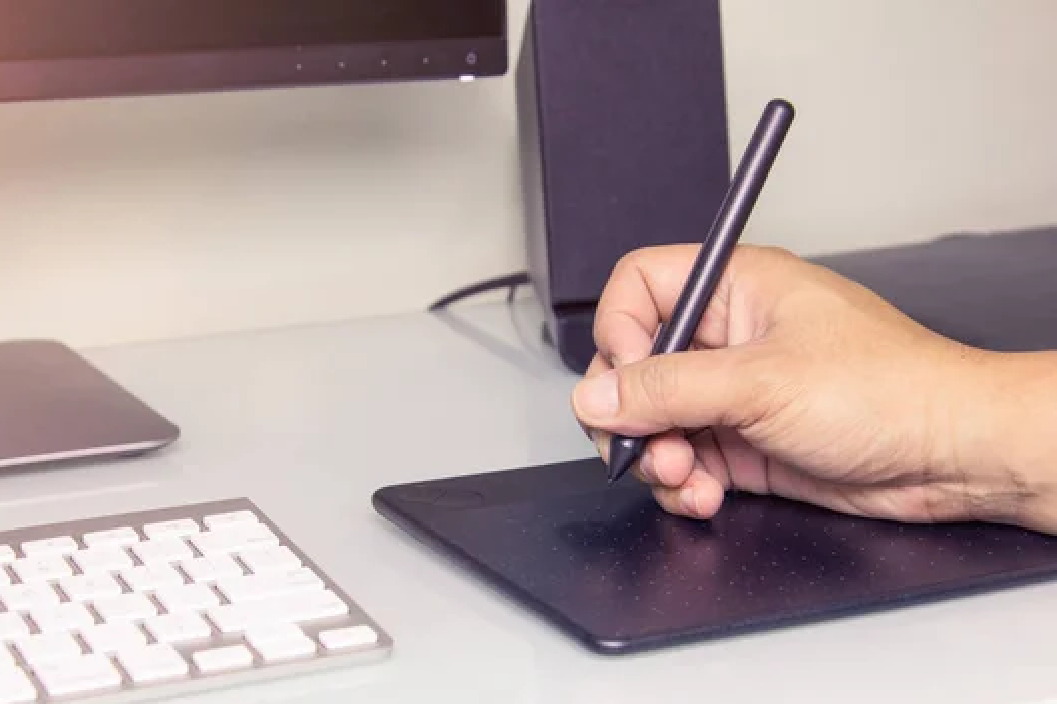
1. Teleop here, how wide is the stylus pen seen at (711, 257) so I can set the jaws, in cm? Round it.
roughly 1 centimetre
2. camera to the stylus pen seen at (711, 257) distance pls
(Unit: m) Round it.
Maybe 0.87 metres.
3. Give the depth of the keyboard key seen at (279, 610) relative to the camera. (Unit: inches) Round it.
It's 30 inches away.
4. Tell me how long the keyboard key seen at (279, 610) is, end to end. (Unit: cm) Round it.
Around 4 centimetres long.
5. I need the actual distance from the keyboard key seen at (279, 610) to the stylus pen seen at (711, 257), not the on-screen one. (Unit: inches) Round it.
About 8 inches apart.
